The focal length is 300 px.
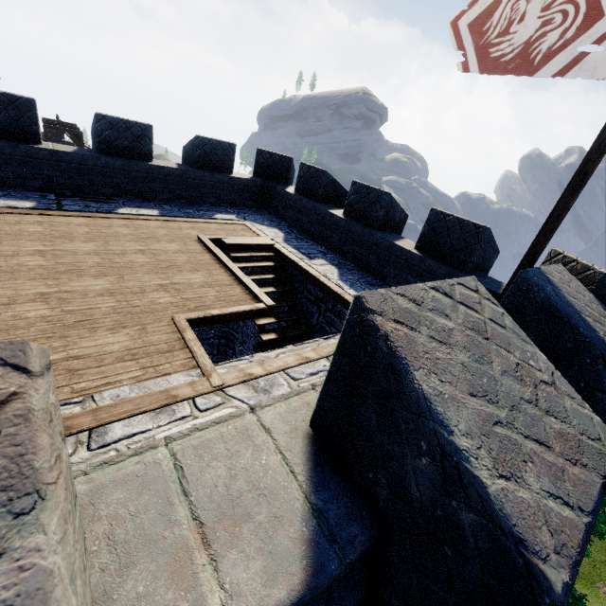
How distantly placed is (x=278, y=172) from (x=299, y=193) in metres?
1.71

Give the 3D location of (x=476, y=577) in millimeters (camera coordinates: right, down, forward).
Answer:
(683, 1077, 1190)

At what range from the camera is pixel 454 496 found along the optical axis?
1224mm

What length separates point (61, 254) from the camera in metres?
5.15

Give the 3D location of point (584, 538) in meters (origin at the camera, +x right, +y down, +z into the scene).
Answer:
(1.13, 0.94, 1.22)

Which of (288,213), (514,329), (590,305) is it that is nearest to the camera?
(514,329)

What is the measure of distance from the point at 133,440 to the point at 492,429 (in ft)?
9.02

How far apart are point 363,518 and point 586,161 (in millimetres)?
5323

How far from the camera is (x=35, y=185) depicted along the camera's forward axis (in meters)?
7.50

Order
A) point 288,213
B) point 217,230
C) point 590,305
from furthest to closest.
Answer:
1. point 288,213
2. point 217,230
3. point 590,305

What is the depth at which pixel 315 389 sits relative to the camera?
2275 millimetres

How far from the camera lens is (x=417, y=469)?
4.43 feet

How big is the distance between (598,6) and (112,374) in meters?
7.44

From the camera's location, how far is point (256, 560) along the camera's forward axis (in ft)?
4.23

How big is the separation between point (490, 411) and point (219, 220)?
28.5ft

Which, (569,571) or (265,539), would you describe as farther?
(265,539)

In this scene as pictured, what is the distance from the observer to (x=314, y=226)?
9.38 metres

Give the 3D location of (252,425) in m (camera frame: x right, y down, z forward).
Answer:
(-0.31, 0.75, 1.87)

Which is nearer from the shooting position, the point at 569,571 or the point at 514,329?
the point at 569,571

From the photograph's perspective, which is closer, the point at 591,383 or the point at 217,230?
the point at 591,383

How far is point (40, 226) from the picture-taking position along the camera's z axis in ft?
19.2

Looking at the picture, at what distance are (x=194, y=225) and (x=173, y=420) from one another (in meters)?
6.25

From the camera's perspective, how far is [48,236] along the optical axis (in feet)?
18.4
